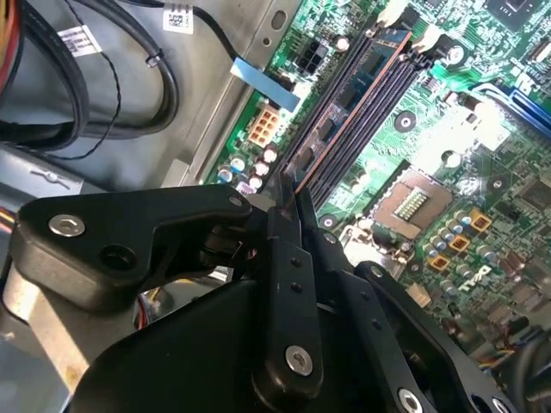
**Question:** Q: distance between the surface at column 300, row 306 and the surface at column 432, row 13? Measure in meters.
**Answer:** Around 0.160 meters, point to point.

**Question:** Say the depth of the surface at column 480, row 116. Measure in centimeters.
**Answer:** Roughly 18.7 centimeters.

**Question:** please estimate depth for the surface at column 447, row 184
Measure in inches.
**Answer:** It's 8.2 inches away.

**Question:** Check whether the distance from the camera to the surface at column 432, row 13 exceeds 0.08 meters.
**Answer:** Yes.

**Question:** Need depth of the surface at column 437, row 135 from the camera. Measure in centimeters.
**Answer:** It's roughly 19.2 centimeters from the lens.

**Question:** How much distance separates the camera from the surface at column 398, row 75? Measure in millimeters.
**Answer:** Its depth is about 170 millimeters.

